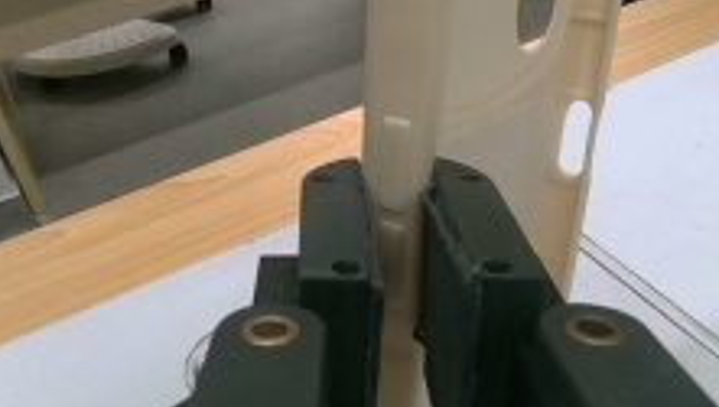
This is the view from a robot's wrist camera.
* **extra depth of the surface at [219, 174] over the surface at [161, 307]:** 0.097 m.
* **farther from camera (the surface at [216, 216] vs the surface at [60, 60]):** The surface at [60, 60].
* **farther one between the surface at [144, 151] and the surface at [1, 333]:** The surface at [144, 151].
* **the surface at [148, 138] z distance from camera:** 1.578 m.
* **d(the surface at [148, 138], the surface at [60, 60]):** 0.323 m.
